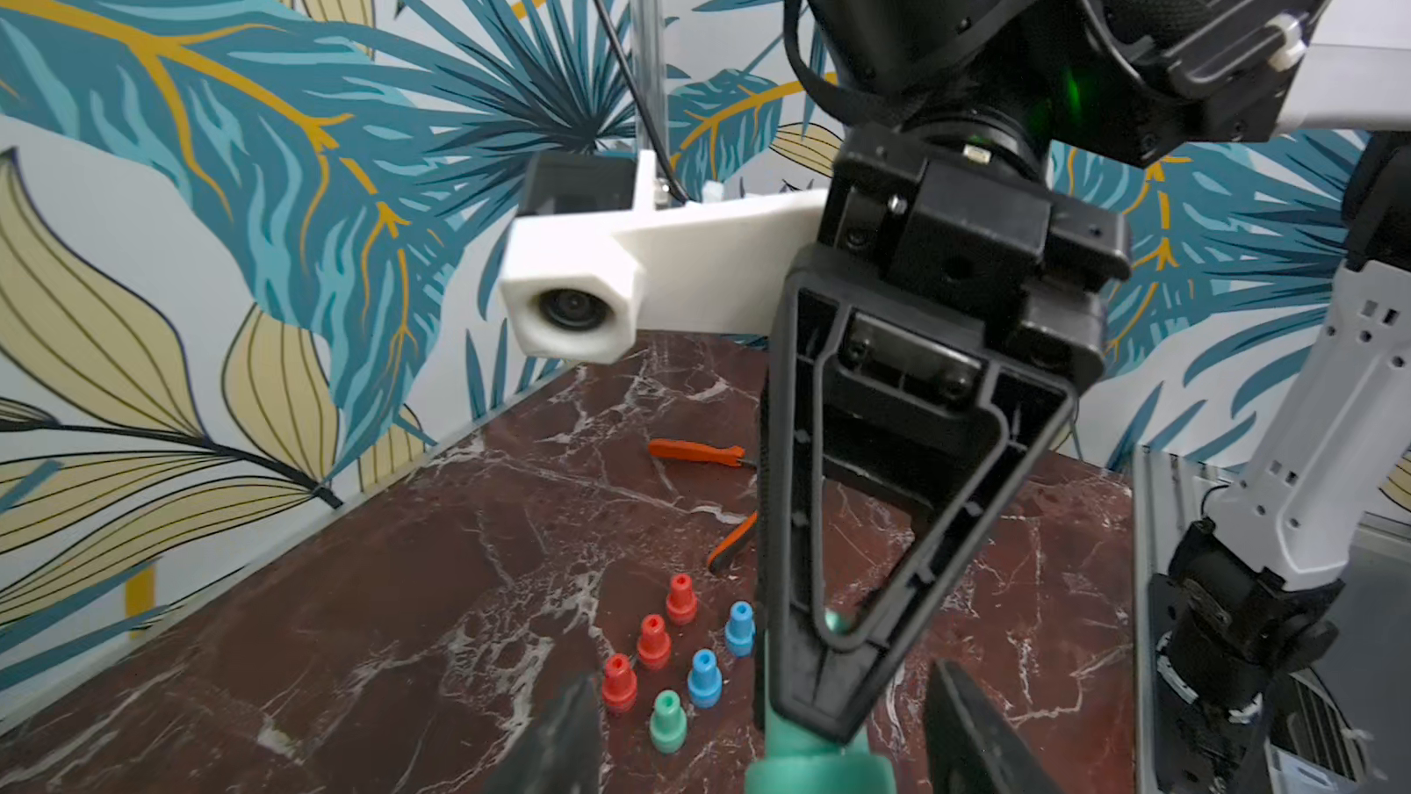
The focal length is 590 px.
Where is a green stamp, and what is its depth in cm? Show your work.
Pixel: (819, 786)
Edge pixels: (745, 778), (895, 778)
Apparent size = 895 − 745 = 150 px
Physical size ≈ 2.4 cm
Depth = focal length × physical size ÷ apparent size = 590 × 2.4 ÷ 150 = 9.4 cm
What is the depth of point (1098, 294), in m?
0.13
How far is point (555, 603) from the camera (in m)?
0.52
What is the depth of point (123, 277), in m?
0.44
